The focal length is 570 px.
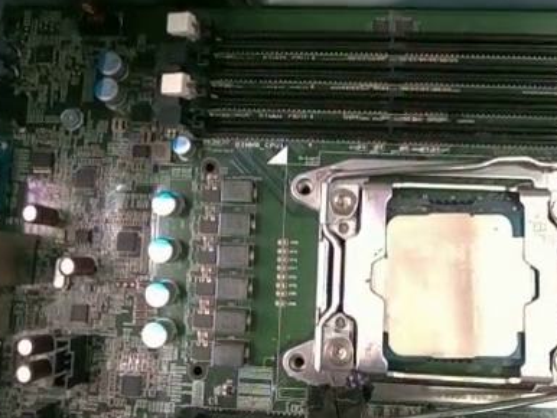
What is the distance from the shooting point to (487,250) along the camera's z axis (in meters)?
0.174

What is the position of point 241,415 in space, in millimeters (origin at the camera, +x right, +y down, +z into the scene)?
(-12, 65, 183)

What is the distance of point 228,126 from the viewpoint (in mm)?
192

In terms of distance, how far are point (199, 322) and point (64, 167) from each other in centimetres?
7.1

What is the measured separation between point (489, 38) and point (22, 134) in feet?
0.539

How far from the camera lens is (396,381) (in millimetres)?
178

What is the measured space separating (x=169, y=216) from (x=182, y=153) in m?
0.022

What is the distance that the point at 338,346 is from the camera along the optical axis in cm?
17.9

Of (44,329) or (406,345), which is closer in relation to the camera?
(406,345)

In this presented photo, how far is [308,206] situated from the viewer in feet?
0.621

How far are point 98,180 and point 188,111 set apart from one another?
0.136 feet

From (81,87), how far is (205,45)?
4.8 cm

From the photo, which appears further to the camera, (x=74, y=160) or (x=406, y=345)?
(x=74, y=160)

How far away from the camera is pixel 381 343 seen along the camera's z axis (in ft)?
0.573

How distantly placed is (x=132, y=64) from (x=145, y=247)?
0.065 m

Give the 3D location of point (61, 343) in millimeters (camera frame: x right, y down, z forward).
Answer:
(-69, 43, 184)

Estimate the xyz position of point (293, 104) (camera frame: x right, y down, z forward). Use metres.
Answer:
(0.005, -0.035, 0.191)

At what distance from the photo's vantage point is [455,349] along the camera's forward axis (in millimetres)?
172

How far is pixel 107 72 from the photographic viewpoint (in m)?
0.193

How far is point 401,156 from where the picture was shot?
0.614 feet
